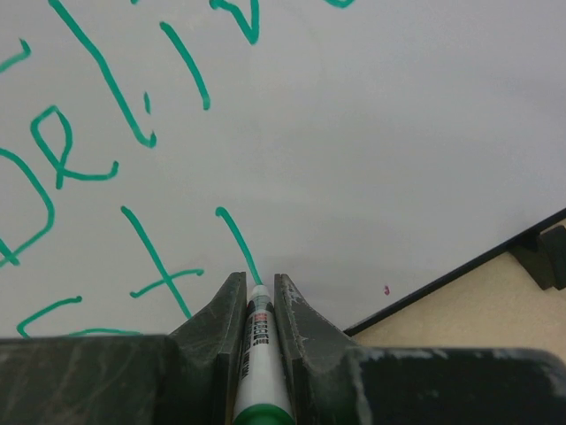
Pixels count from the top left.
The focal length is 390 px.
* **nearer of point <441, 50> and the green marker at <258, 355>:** the green marker at <258, 355>
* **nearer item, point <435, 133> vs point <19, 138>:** point <19, 138>
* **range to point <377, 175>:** 16.6 cm
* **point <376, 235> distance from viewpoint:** 17.7 cm
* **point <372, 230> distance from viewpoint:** 17.6 cm
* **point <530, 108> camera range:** 16.7 cm
